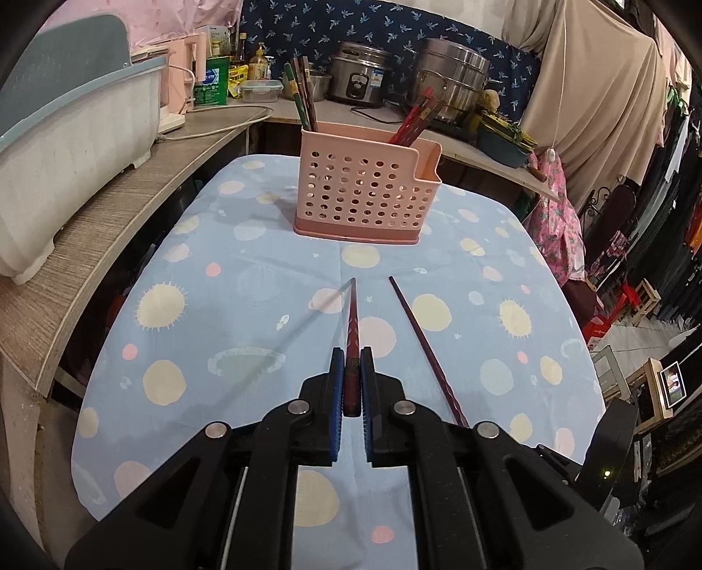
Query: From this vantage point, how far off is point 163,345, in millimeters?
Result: 219 mm
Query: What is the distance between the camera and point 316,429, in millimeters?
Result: 73 mm
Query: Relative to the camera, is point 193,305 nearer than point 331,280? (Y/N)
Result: Y
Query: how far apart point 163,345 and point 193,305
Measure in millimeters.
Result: 57 mm
